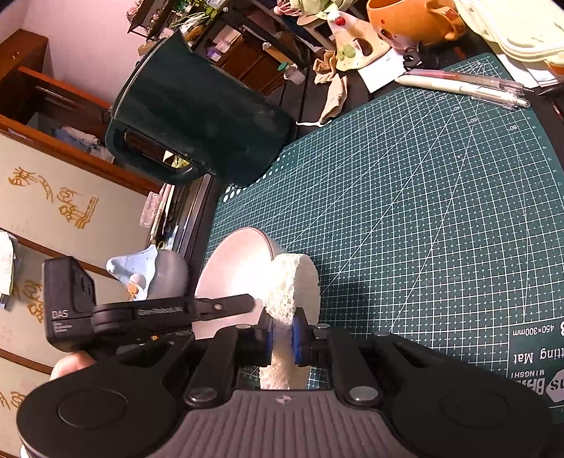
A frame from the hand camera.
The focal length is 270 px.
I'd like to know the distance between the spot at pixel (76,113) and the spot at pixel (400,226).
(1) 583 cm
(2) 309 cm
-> 2
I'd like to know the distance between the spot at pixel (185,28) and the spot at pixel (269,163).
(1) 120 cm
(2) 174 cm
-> 2
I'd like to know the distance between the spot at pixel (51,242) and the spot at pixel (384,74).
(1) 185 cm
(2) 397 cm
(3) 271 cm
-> 1
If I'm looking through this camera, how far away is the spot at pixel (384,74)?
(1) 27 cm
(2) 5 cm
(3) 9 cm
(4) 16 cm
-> 1
